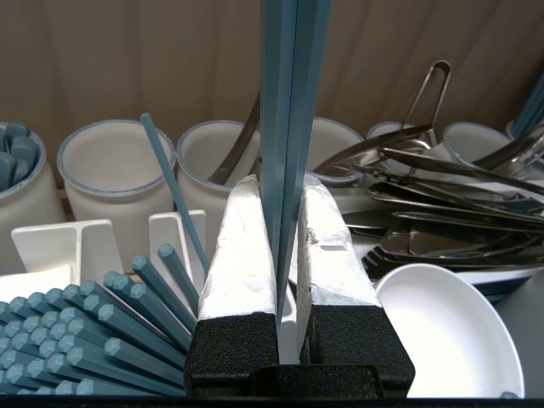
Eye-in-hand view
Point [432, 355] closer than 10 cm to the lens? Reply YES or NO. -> NO
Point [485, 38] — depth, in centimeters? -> 43.5
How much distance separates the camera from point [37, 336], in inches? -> 5.5
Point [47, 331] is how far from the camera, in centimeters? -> 14.2
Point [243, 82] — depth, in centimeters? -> 37.5
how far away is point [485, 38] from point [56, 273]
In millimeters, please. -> 500
